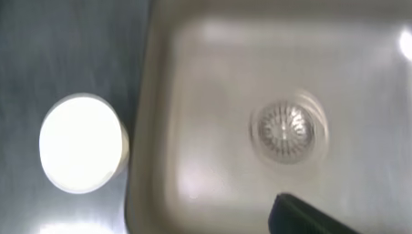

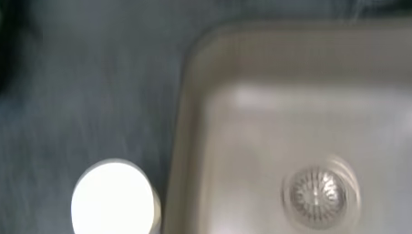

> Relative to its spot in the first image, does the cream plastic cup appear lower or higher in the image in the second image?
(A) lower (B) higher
A
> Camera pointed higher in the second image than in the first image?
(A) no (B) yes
B
